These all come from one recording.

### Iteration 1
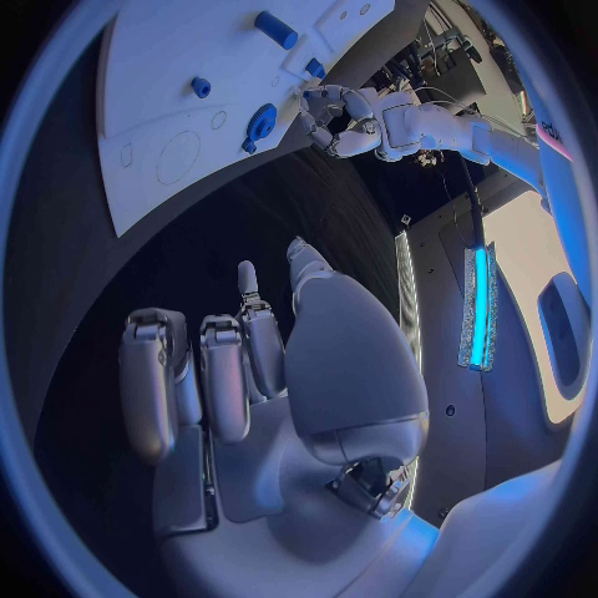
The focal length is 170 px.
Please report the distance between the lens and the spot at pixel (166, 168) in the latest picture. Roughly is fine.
16 cm
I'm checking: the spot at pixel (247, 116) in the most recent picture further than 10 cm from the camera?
Yes

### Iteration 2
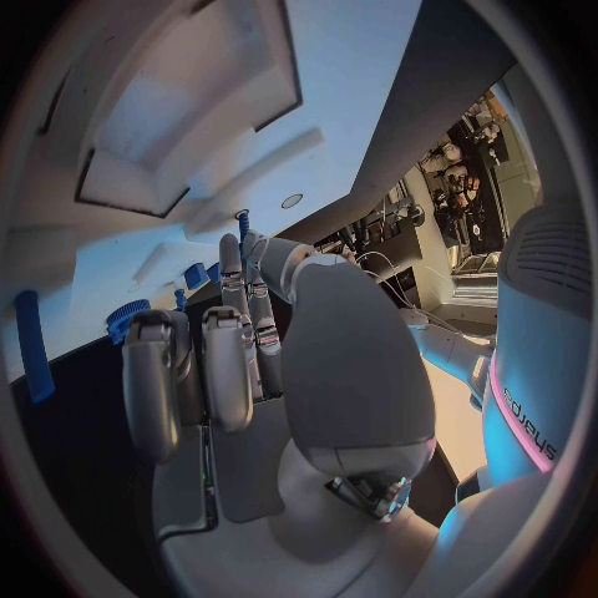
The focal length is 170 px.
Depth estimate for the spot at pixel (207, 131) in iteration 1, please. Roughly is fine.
18 cm
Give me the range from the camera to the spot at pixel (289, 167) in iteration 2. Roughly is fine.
10 cm

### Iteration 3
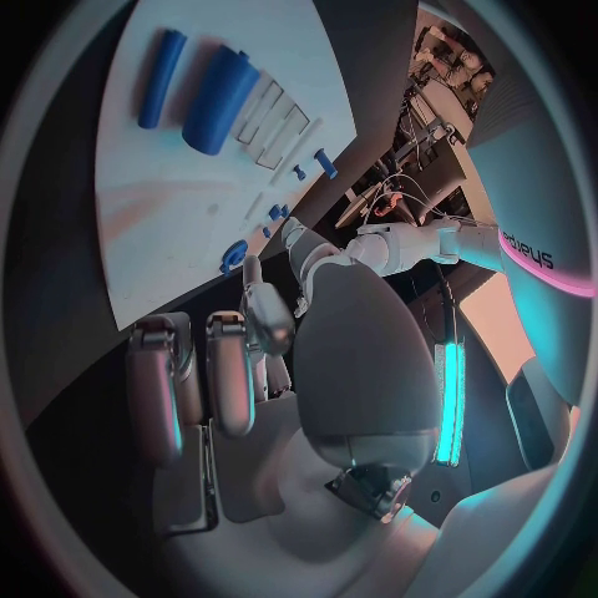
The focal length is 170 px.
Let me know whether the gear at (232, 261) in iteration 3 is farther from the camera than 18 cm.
Yes
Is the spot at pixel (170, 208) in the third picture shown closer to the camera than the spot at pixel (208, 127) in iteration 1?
Yes

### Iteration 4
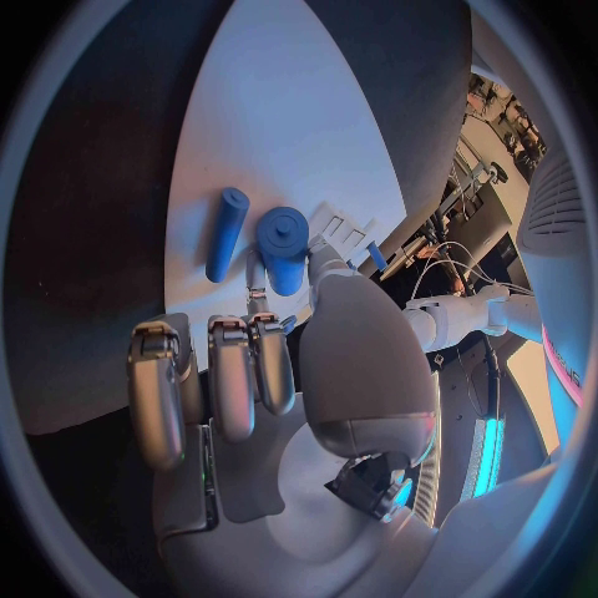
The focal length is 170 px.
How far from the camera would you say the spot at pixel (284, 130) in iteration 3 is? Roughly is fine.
14 cm
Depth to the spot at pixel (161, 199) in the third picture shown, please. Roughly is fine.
11 cm

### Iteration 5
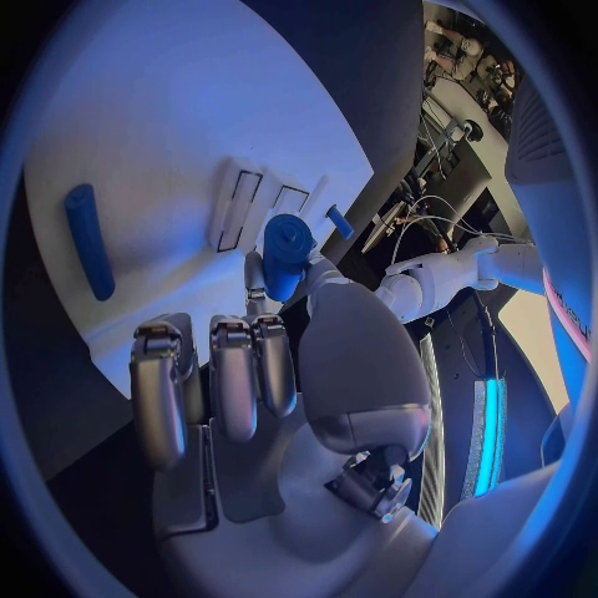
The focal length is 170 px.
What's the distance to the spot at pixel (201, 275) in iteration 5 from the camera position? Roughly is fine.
14 cm
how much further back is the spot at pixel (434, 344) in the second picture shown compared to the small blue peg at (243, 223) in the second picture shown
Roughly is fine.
24 cm
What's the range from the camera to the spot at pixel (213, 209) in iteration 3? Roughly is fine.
19 cm
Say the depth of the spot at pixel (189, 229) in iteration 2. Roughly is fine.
11 cm
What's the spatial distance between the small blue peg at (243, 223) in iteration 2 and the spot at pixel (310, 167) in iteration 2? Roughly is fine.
6 cm
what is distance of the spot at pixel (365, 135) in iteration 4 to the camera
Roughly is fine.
9 cm
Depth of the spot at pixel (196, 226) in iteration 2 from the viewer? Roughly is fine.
11 cm
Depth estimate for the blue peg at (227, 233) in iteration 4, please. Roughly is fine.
8 cm
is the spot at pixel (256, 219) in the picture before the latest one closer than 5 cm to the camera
No
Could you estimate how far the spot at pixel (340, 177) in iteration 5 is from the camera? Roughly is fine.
19 cm
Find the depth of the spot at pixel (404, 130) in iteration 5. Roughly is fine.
22 cm
